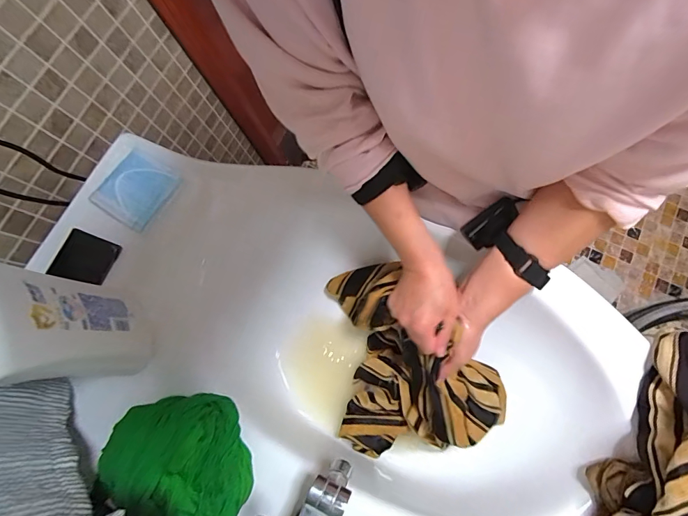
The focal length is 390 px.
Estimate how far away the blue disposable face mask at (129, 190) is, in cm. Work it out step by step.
Edges: (158, 162), (112, 217)
Actual size ~ 10.0 cm
Apparent size = sqrt((158 - 112)**2 + (217 - 162)**2) = 72 px
Depth = focal length * actual size / apparent size = 390 * 10.0 / 72 = 54.2 cm
